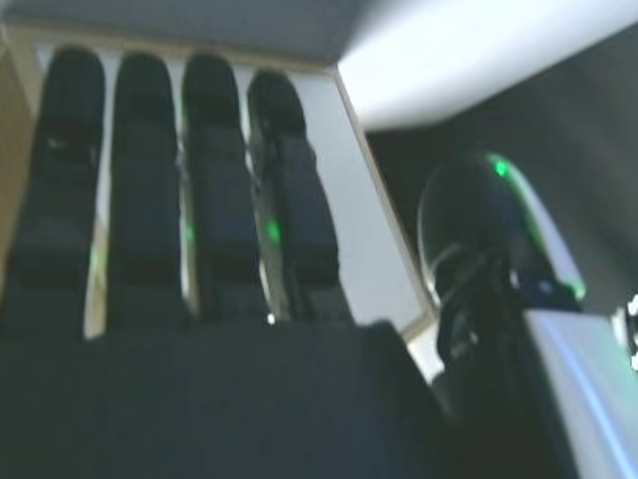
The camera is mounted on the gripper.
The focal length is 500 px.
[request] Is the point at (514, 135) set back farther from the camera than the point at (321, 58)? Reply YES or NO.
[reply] YES
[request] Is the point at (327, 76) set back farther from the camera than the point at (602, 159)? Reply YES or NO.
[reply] NO
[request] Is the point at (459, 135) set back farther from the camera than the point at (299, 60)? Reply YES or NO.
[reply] YES
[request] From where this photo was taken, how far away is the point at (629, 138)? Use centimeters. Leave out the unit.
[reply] 77
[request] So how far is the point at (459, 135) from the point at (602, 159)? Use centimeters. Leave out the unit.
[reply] 24
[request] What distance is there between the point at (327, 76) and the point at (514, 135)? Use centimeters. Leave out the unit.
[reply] 51
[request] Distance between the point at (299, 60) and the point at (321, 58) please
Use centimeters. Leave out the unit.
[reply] 3
